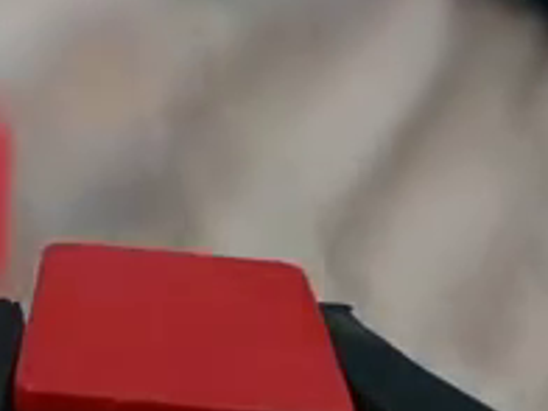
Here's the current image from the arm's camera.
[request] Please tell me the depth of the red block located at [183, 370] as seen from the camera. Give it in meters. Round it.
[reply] 0.08 m
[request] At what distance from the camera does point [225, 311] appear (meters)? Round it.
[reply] 0.09 m
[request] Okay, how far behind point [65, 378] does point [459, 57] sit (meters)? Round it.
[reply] 0.52 m
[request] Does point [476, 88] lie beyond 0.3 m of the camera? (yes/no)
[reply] yes
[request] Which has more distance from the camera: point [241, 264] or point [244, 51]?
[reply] point [244, 51]
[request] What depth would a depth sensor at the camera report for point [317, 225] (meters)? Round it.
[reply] 0.48 m
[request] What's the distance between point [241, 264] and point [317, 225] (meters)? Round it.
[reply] 0.37 m
